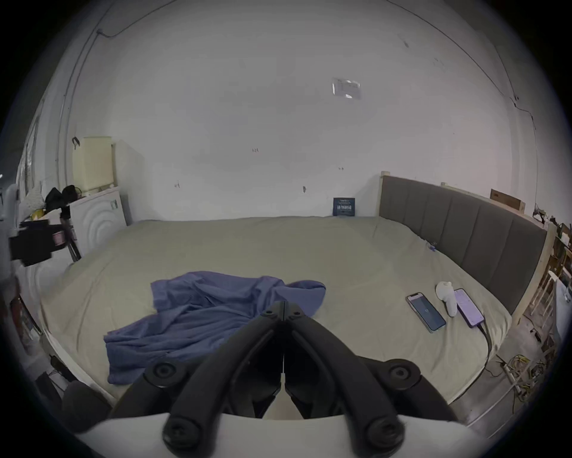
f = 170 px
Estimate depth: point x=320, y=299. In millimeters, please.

400 mm

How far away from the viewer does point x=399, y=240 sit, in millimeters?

705 mm

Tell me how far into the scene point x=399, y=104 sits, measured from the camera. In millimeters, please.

939 mm

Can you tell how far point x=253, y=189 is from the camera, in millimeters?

1161 mm

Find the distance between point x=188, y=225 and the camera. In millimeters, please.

1040 mm

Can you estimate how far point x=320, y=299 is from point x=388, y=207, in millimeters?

938 mm

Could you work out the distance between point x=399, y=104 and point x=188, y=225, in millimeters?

1898 mm

